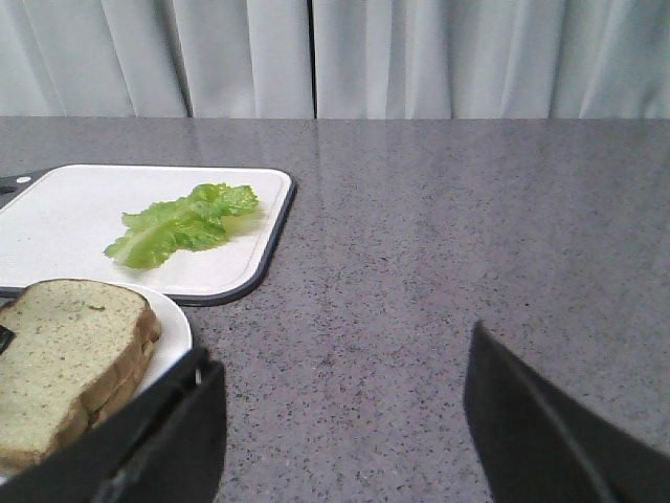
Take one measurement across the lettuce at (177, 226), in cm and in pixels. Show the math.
Real size ≈ 15.1 cm
Edges: (106, 254), (256, 197)
Size in the image = √((256 - 106)² + (254 - 197)²) = 160 px
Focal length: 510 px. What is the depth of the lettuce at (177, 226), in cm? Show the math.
Depth = focal length × real size / size in the image = 510 × 15.1 / 160 = 48.1 cm
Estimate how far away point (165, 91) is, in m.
0.777
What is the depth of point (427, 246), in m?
0.484
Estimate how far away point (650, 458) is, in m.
0.068
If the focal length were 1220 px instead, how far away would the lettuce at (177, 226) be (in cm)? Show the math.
Depth = focal length × real size / size in the image = 1220 × 15.1 / 160 = 115.1 cm
